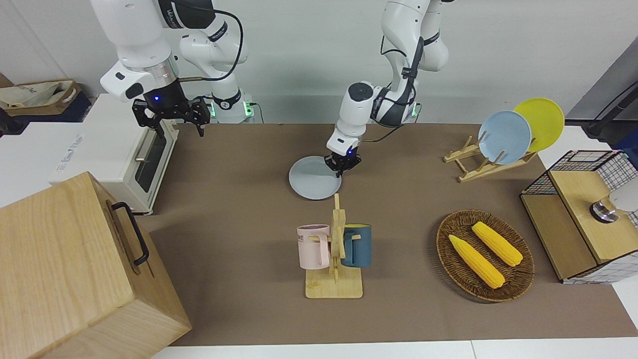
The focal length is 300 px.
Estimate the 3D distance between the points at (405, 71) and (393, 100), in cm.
8.6
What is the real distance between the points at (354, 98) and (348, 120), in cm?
6.7
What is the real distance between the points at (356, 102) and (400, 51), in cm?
20.6
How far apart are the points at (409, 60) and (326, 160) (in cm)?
38.8
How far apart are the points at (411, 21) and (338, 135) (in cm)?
36.0
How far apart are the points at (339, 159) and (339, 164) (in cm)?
2.3
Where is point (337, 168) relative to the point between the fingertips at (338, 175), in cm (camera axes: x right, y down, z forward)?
-0.7, -2.5, -5.0
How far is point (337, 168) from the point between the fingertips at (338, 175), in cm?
5.6
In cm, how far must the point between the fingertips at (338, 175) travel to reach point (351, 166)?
7.0
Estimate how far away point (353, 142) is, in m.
0.905
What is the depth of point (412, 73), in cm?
85.2
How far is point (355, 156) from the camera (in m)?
1.032
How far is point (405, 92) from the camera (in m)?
0.867
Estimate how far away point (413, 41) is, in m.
0.829
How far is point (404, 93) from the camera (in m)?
0.868
